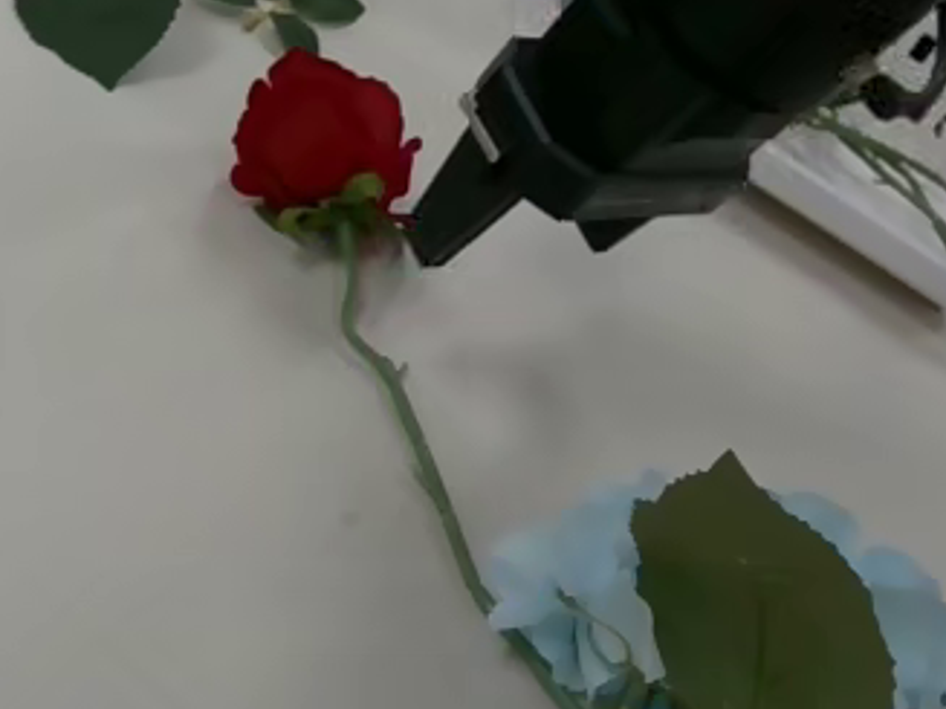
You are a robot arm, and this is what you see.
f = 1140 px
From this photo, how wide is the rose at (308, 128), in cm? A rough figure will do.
8

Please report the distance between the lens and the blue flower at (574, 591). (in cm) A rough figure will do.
36

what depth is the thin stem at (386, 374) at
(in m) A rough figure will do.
0.47

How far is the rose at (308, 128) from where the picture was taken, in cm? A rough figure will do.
48

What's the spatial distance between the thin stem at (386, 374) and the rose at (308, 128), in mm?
110

